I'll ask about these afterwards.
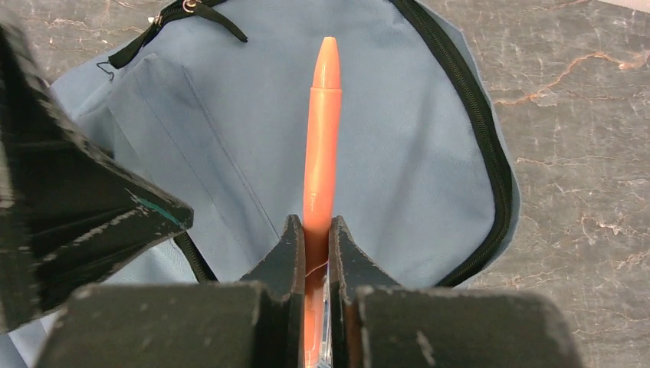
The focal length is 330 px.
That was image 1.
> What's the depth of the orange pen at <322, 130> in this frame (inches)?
4.5 inches.
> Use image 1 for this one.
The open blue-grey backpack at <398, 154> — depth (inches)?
9.7 inches.
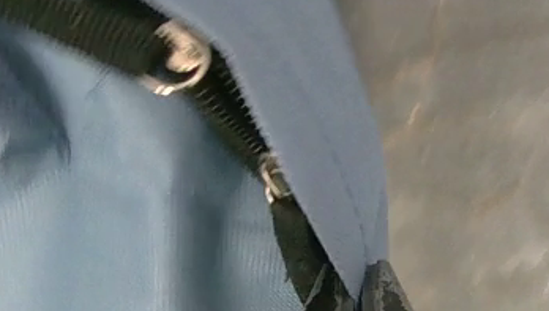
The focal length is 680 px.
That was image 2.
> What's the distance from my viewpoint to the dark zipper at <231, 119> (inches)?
6.8 inches.
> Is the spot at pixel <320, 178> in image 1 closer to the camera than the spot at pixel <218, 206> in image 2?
Yes.
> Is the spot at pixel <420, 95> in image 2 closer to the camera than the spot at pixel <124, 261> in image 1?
No.
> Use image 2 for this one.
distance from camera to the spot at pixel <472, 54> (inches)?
9.2 inches.
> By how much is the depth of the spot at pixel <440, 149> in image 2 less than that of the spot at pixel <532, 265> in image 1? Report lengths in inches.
2.8 inches.
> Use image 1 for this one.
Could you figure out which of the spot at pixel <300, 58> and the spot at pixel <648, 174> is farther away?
The spot at pixel <648, 174>.
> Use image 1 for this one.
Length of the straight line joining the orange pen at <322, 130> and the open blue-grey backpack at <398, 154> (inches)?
5.7 inches.
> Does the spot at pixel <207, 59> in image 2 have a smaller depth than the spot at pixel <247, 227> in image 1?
Yes.
